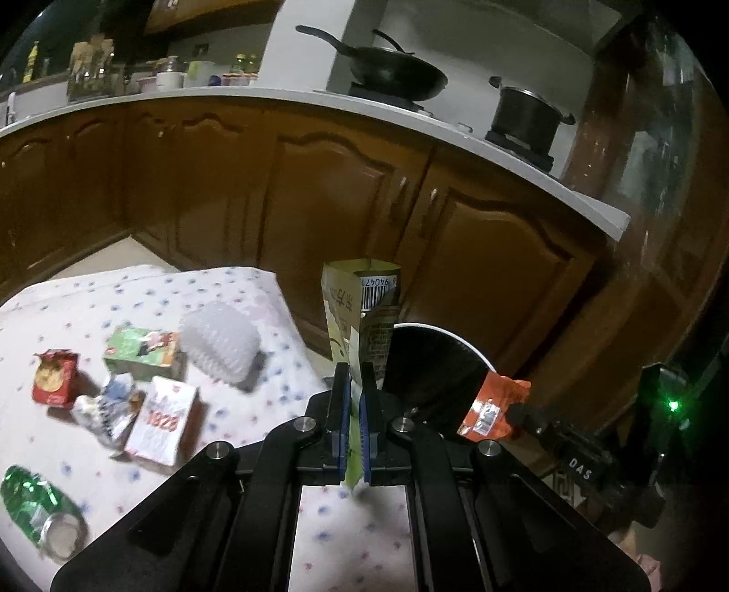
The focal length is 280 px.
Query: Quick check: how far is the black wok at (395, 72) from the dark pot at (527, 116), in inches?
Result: 15.3
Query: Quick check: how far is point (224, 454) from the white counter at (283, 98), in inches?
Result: 28.9
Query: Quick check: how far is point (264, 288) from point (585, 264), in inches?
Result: 26.5
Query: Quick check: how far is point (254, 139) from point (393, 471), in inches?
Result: 31.9
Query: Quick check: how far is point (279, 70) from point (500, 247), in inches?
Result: 39.2
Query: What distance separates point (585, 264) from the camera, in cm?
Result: 47.6
